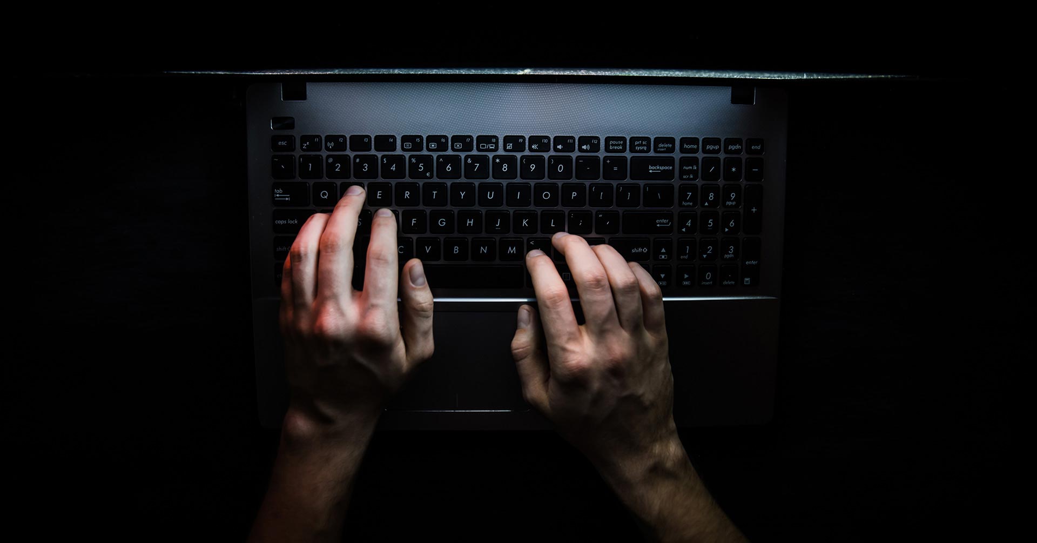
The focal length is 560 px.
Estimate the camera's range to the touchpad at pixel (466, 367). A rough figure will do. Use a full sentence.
The z-distance from the camera to the touchpad at pixel (466, 367) is 40 cm.
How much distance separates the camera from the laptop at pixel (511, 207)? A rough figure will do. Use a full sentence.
Measured from the camera, the laptop at pixel (511, 207) is 39 cm away.
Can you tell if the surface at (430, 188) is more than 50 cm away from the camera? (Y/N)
N
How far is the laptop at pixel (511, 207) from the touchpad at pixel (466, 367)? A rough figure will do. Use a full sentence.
From the laptop at pixel (511, 207) to the touchpad at pixel (466, 367) it is 12 cm.
